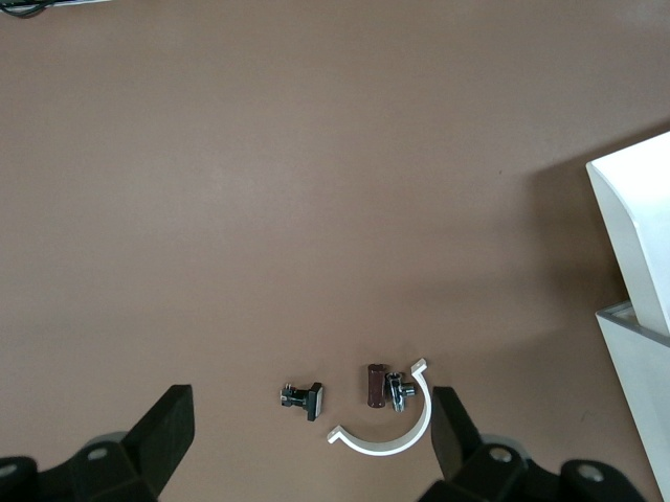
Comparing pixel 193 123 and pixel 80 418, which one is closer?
pixel 193 123

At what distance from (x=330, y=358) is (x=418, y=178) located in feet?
1.02

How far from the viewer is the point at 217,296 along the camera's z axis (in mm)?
642

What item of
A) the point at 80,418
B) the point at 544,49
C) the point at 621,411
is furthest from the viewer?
the point at 80,418

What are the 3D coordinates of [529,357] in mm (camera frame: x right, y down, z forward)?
(297, 158, 628)

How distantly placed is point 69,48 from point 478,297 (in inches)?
28.50

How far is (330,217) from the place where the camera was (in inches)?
24.29

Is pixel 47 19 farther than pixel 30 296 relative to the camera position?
No

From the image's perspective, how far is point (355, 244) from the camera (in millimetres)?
620

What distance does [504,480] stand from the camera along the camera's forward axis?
3.73 inches

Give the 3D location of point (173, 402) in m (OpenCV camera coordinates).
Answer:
(-0.055, 0.049, 0.134)

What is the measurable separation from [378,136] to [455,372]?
1.260 ft

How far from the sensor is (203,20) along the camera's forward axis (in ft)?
1.93

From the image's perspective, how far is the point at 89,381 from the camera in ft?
2.21

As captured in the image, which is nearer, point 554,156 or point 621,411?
point 554,156

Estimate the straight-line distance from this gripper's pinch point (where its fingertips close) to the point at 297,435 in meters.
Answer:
0.56

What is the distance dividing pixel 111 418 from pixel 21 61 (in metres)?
0.58

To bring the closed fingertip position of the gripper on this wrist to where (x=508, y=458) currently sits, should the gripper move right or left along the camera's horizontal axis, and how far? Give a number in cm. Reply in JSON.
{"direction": "right", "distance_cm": 5.4}

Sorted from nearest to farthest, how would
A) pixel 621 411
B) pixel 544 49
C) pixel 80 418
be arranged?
1. pixel 544 49
2. pixel 621 411
3. pixel 80 418

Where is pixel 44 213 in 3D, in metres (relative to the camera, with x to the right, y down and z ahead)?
(-0.467, -0.066, 0.639)

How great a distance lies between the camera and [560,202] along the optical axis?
1.955 ft

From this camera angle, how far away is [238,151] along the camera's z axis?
611 mm

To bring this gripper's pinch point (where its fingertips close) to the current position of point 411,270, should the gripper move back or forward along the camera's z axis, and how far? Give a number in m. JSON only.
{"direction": "forward", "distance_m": 0.456}

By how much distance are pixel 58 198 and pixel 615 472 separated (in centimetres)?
75.4

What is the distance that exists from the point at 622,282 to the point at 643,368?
0.13 m

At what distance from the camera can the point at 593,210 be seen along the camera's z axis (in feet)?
1.95

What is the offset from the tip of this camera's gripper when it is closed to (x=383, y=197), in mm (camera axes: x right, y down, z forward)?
(78, -150, 445)
